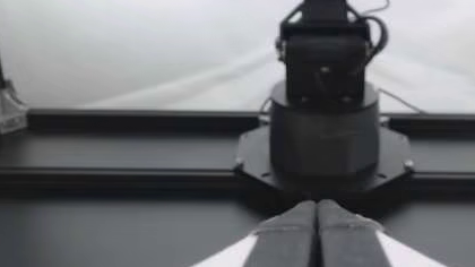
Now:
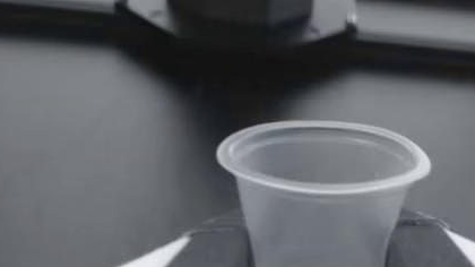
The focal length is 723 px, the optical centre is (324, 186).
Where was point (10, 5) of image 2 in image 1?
[157, 176]
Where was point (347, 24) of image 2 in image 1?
[406, 168]
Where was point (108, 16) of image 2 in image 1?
[228, 178]
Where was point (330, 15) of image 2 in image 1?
[392, 162]
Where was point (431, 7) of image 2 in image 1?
[470, 142]
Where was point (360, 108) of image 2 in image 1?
[422, 233]
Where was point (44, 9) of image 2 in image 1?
[182, 177]
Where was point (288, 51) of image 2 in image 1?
[364, 194]
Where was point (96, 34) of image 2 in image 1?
[221, 192]
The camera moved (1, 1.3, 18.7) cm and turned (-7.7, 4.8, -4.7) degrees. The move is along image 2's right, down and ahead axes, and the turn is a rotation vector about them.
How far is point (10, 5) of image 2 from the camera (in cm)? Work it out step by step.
Same point in image 1: (157, 176)
Lens distortion: small
Corrected for the turn = (157, 176) rotated by (7.7, -4.8, 4.7) degrees = (95, 60)
Parallax in x = 95 - 10 = 85 px
Pixels from centre = 95 - 324 = -229 px
Depth = (focal length * move right - pixels from centre * move ahead) / parallax = (723 * 1 - (-229) * 18.7) / 85 = (723 - (-4282.3)) / 85 = 5005.3 / 85 = 58.9 cm
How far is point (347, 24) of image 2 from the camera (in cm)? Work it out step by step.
Same point in image 1: (406, 168)
Lens distortion: small
Corrected for the turn = (406, 168) rotated by (7.7, -4.8, 4.7) degrees = (351, 75)
Parallax in y = 75 - 24 = 51 px
Pixels from centre = 75 - 186 = -111 px
Depth = (focal length * move down - pixels from centre * move ahead) / parallax = (723 * 1.3 - (-111) * 18.7) / 51 = (939.9 - (-2075.7)) / 51 = 3015.6 / 51 = 59.1 cm
